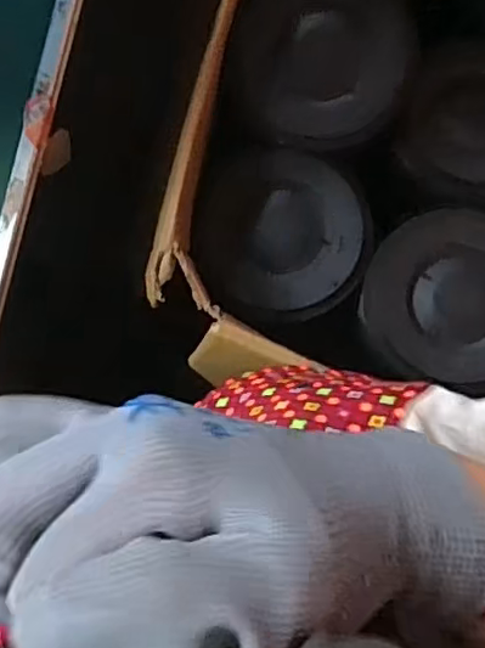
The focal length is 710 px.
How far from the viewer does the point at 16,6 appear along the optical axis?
0.35 metres

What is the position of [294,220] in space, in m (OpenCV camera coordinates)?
(0.035, -0.072, 0.480)

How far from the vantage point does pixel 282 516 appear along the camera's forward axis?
0.19m

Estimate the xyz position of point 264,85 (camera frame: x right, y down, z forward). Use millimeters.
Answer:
(14, -159, 459)

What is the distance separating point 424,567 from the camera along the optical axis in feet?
0.73

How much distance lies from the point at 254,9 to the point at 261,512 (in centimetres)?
35.7

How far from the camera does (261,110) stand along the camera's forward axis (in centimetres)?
46.4

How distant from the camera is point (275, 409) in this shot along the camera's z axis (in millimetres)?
357

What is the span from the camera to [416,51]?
0.45 meters

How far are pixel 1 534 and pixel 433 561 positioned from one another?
0.13m

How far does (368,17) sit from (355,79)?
0.127 ft

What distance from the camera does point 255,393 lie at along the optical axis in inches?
15.12

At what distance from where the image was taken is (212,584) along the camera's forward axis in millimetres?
170

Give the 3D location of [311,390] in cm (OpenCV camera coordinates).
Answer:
(3.4, 3.2, 36.4)

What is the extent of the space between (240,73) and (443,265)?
0.18m

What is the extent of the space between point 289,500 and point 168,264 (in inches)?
10.15

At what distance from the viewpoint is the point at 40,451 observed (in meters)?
0.20
